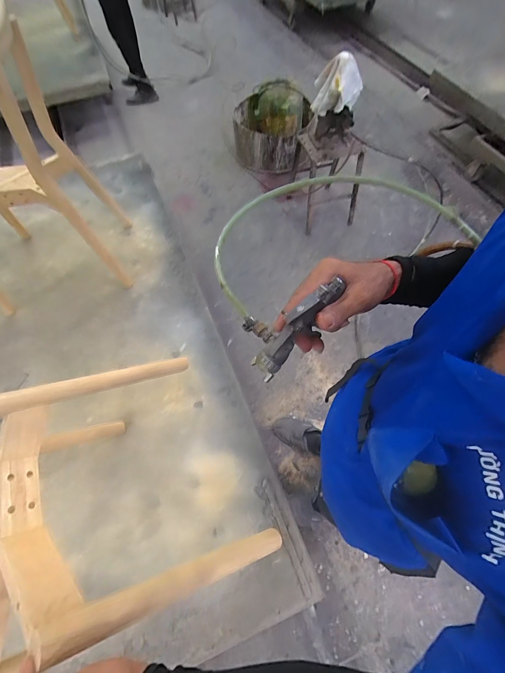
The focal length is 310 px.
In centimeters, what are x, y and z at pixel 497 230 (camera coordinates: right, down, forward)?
(22.4, -9.7, 28.4)

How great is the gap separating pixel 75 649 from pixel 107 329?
3.268 ft

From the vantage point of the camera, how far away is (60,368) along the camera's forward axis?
1165mm

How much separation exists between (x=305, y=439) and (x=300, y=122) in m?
1.664

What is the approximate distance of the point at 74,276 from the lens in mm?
1398

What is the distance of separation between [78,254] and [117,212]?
262 millimetres

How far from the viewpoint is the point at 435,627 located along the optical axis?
1.077 meters

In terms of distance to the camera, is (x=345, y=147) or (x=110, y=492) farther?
(x=345, y=147)

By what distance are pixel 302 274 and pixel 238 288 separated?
0.393m

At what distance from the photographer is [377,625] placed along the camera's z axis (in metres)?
1.064

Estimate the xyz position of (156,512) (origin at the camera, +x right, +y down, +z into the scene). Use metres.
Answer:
(-0.277, 0.508, 0.900)

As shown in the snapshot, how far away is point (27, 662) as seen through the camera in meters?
0.342

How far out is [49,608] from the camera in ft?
1.265

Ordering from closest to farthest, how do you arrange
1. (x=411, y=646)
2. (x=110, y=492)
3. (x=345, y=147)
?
(x=110, y=492) < (x=411, y=646) < (x=345, y=147)

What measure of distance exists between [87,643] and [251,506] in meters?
0.595

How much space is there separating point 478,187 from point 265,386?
1637mm

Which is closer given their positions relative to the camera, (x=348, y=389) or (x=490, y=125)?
(x=348, y=389)

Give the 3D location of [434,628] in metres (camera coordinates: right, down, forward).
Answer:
(0.630, 1.009, 1.077)

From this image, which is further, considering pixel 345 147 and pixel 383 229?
pixel 383 229

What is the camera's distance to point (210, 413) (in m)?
1.020

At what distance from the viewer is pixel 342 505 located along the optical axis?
47.8 centimetres

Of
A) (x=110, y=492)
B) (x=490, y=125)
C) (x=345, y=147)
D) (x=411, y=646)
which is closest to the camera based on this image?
(x=110, y=492)

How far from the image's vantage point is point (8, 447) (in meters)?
0.545
